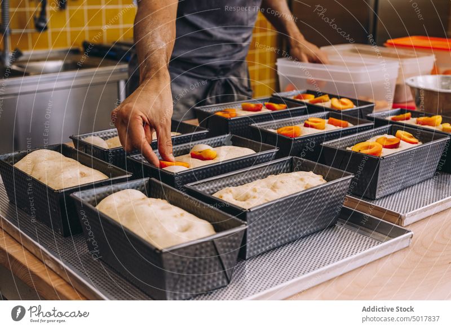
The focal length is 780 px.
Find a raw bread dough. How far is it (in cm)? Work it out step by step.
Position in the image: (154, 219)
Endpoints: (101, 201), (215, 233)
Apparent size = √((215 - 101)² + (233 - 201)²) = 118 px
True size ≈ 16.2 cm
Distance from the camera = focal length · true size / apparent size = 780 · 16.2 / 118 = 107.1 cm
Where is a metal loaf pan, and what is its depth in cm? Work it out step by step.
Position in the image: (164, 262)
Endpoints: (80, 217), (234, 266)
Apparent size = √((234 - 80)² + (266 - 217)²) = 162 px
True size ≈ 21.5 cm
Distance from the camera = focal length · true size / apparent size = 780 · 21.5 / 162 = 103.5 cm
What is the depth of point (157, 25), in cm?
144.5
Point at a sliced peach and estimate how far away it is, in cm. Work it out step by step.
Position in the image: (368, 148)
Endpoints: (352, 147), (381, 149)
Apparent size = √((381 - 352)² + (149 - 147)²) = 29 px
True size ≈ 5.0 cm
Distance from the camera = focal length · true size / apparent size = 780 · 5.0 / 29 = 134.5 cm
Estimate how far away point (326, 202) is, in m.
1.17
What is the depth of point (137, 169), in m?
1.27
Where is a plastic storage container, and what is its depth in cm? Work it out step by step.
Position in the image: (343, 78)
Endpoints: (278, 71), (395, 83)
Apparent size = √((395 - 278)² + (83 - 71)²) = 118 px
True size ≈ 27.6 cm
Distance from the camera = focal length · true size / apparent size = 780 · 27.6 / 118 = 182.4 cm
